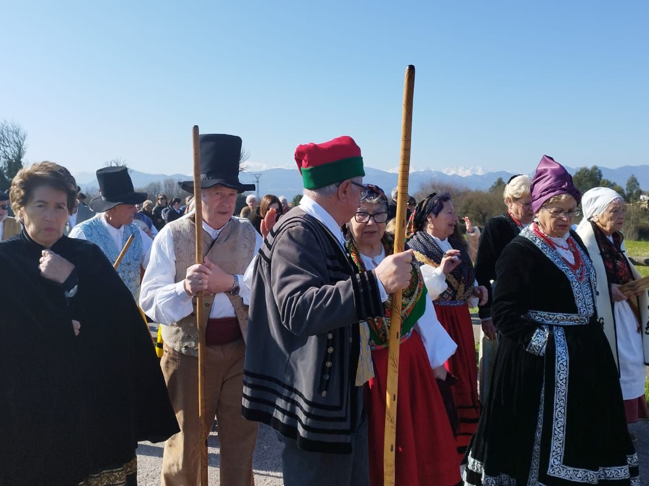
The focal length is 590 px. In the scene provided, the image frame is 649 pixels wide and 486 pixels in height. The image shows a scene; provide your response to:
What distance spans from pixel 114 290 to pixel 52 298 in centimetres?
30

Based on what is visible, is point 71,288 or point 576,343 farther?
point 576,343

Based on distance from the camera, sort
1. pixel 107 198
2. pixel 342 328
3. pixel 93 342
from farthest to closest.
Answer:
pixel 107 198, pixel 93 342, pixel 342 328

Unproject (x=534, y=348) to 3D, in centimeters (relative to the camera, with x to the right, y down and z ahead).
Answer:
(120, 60, 337)

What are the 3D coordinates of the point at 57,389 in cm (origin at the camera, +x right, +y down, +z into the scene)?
(-115, 63, 254)

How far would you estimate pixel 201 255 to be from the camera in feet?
9.84

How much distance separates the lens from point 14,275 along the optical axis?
248 cm

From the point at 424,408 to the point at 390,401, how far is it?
0.53 meters

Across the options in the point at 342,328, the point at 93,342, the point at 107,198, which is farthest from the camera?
the point at 107,198

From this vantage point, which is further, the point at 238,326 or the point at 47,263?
the point at 238,326

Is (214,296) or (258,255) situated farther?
(214,296)

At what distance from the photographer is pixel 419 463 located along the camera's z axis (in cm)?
274

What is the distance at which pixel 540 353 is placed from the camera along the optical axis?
133 inches

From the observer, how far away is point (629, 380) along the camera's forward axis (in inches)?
174

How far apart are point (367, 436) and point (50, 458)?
1.37 meters

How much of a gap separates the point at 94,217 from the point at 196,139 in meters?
1.95

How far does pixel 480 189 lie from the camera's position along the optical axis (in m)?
27.0

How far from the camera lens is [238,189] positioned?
11.0ft

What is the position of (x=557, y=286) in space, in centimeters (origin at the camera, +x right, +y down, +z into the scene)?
(134, 25, 339)

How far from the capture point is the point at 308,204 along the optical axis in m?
2.39

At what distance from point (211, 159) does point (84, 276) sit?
40.0 inches

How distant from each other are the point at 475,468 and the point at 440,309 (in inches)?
50.3

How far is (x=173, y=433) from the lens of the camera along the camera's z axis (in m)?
2.93
